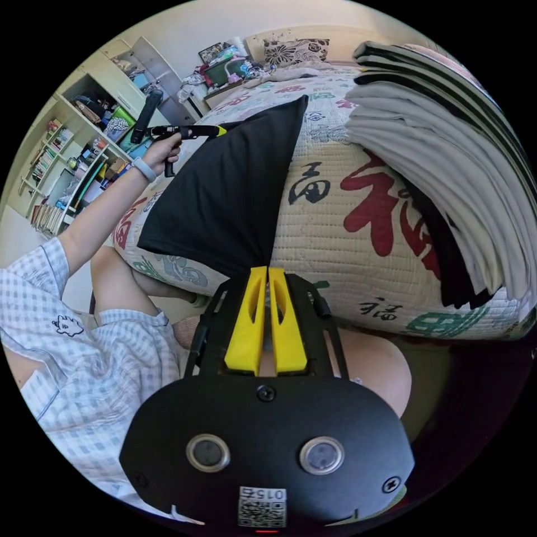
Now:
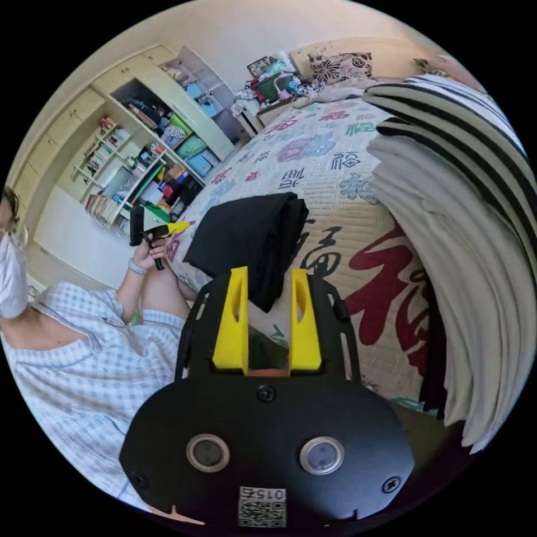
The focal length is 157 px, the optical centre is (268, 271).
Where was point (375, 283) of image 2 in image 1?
[371, 199]
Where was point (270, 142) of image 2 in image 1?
[224, 114]
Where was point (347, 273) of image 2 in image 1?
[341, 194]
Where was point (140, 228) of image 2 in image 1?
moved
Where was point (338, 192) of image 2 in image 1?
[310, 138]
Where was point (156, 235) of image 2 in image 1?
moved
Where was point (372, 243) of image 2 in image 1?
[355, 171]
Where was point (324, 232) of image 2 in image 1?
[304, 167]
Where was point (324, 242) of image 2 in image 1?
[307, 174]
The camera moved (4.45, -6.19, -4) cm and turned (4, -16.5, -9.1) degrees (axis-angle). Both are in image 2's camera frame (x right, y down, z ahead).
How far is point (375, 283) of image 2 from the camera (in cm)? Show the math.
Match in image 1: (371, 199)
Lens distortion: too large to triangulate
Estimated depth ≈ 14.7 cm
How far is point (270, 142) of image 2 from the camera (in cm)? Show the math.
Match in image 1: (224, 114)
Lens distortion: too large to triangulate
Estimated depth ≈ 49.6 cm
